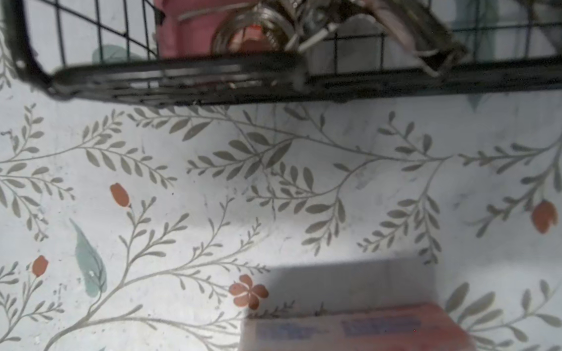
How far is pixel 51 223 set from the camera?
138mm

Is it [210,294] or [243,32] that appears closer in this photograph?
[243,32]

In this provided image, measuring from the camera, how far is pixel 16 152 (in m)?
0.134

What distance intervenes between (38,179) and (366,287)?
148mm

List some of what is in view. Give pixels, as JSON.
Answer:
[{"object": "black wire basket", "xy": [170, 78]}]

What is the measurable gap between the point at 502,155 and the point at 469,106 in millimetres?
21

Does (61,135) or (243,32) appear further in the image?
(61,135)

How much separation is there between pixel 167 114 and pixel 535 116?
135 mm

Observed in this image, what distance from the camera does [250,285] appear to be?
141mm

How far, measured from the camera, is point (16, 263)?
140mm

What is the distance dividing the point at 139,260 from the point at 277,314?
6.5 cm

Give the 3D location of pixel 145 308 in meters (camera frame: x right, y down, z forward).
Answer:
(-0.062, 0.057, 0.142)

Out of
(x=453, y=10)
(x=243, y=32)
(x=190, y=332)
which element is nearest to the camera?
(x=243, y=32)

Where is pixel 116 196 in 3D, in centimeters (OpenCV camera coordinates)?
(-7.2, 0.8, 13.7)

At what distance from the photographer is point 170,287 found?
141 millimetres

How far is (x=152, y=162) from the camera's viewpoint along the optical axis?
5.32 inches

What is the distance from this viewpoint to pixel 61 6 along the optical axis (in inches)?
4.80

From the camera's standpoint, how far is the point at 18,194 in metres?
0.136
